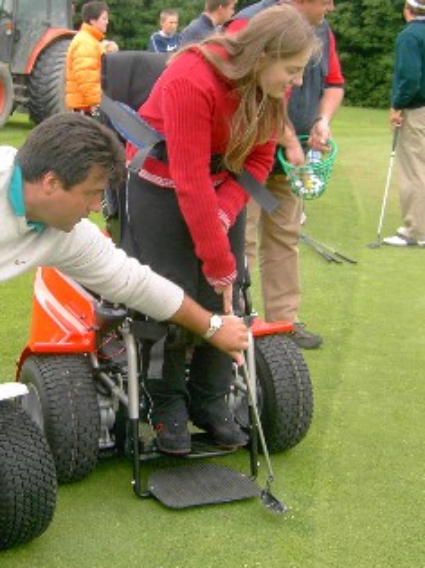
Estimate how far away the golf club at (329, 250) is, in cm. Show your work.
Edge pixels: (300, 234), (356, 264)
True size ≈ 43.8 cm
Size in the image = √((356 − 300)² + (264 − 234)²) = 64 px
Focal length ≈ 1110 px
Depth = focal length × true size / size in the image = 1110 × 43.8 / 64 = 759.7 cm
